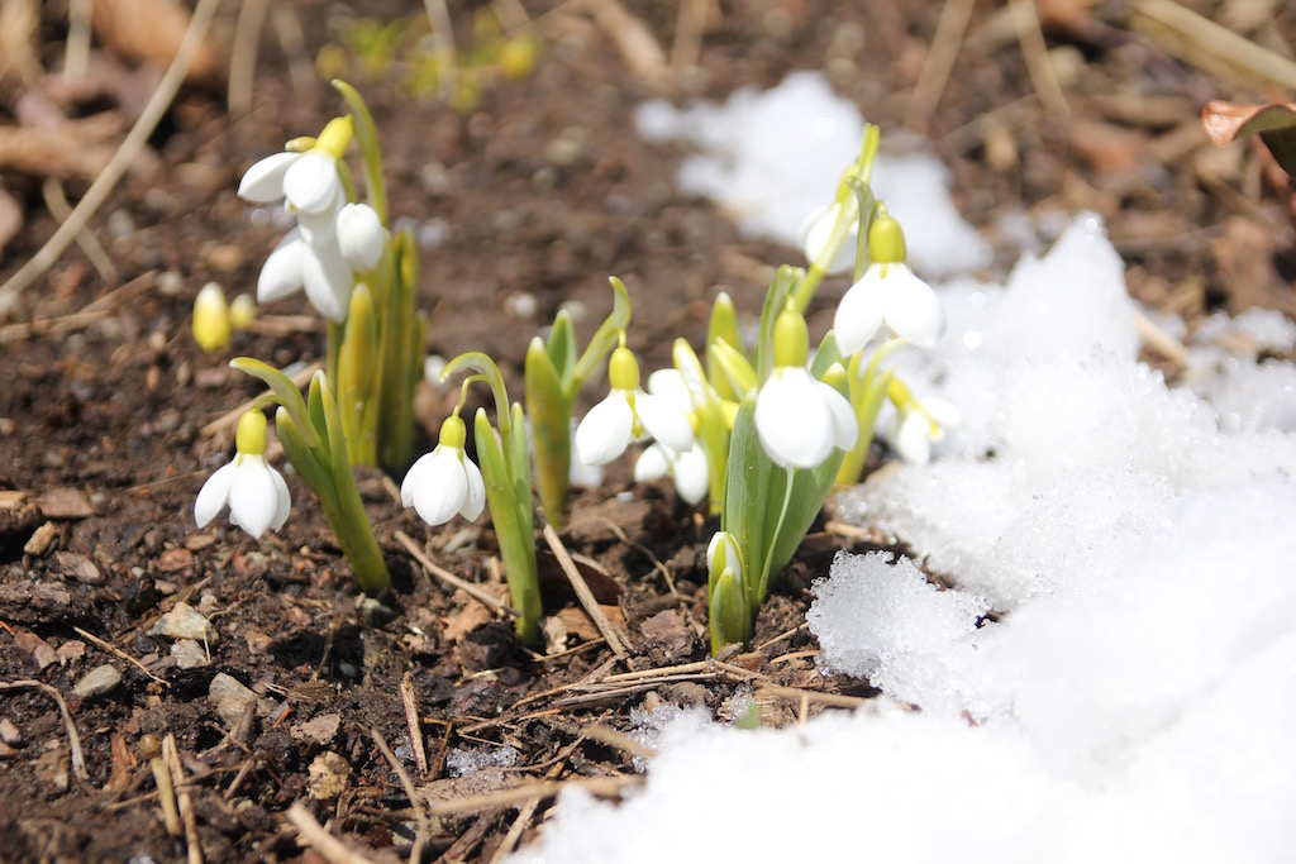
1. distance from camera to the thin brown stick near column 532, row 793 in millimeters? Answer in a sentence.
The depth is 276 millimeters.
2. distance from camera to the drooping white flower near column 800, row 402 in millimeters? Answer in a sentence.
The depth is 257 millimeters.
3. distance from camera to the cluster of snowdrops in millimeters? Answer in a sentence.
The depth is 303 millimeters.
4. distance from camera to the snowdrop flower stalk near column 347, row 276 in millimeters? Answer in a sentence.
The depth is 316 millimeters.
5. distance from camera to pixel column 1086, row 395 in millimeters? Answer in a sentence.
The depth is 339 millimeters.
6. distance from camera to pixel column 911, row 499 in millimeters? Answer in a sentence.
The depth is 347 millimeters.
